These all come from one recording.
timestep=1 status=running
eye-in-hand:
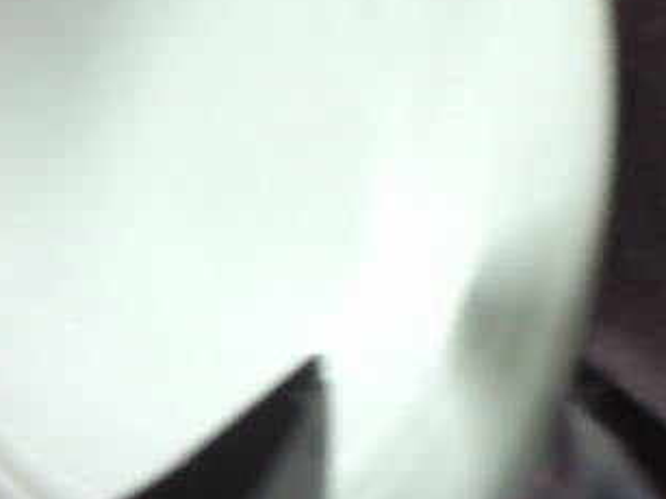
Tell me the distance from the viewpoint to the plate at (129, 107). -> 17.9 cm
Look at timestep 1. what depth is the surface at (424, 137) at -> 14.4 cm
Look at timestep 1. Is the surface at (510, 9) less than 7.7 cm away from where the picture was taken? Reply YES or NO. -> NO
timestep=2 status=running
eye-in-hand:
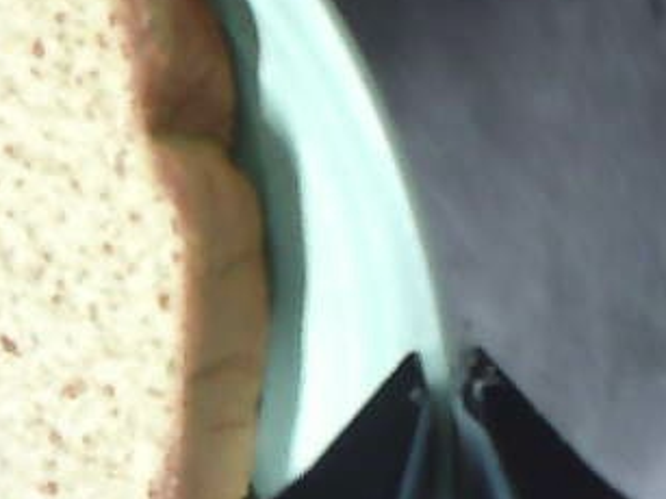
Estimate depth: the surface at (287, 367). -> 17.5 cm
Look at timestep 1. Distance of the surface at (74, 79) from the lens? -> 18.5 cm
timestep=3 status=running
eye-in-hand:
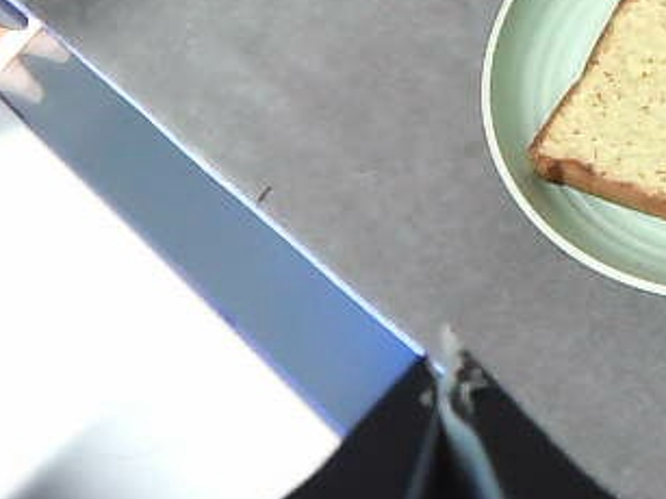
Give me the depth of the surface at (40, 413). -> 46.1 cm
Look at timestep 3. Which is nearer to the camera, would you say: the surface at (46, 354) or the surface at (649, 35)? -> The surface at (649, 35)
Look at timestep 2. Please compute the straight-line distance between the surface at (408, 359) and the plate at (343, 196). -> 4.0 cm
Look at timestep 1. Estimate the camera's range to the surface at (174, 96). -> 17.3 cm
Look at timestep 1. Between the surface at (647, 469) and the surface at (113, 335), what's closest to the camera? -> The surface at (647, 469)
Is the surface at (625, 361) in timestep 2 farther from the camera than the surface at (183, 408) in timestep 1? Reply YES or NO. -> YES
